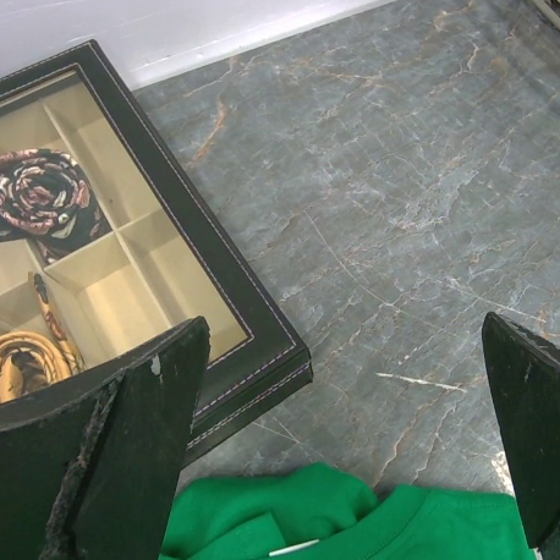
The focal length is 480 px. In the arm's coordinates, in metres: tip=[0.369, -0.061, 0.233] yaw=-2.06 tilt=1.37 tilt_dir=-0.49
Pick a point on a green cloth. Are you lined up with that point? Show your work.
Green cloth: at (223, 517)
Where the gripper would land if lowered straight down: (357, 437)
Offset right in the picture ~ -0.080 m
Offset up in the picture ~ -0.052 m
Picture right, in the arm's axes = (cos(yaw), sin(yaw)) = (cos(-2.06), sin(-2.06)) = (-0.470, -0.883)
Picture up, in the arm's axes = (-sin(yaw), cos(yaw)) = (0.883, -0.470)
Move = offset right * picture right + offset up * picture up = -0.080 * (-0.470, -0.883) + (-0.052) * (0.883, -0.470) = (-0.008, 0.095) m
Goal = tip + move = (0.369, -0.061) + (-0.008, 0.095) = (0.361, 0.034) m
Distance to move = sqrt((-0.008)**2 + 0.095**2) = 0.095 m
Lined up (within 0.02 m)? 0.095 >= 0.02, so no
